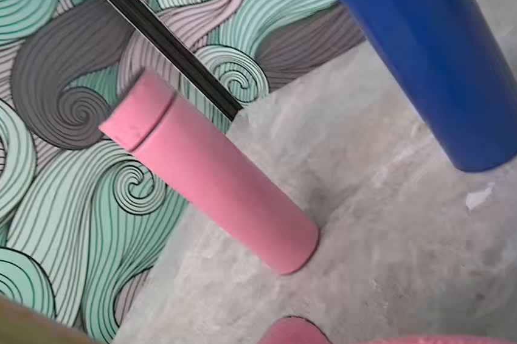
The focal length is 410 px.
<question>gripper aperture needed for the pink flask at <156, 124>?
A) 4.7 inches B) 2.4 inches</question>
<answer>B</answer>
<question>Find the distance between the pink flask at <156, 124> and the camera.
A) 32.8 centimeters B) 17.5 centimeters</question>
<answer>A</answer>
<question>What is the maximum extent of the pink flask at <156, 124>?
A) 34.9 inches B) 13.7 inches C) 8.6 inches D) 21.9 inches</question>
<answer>C</answer>
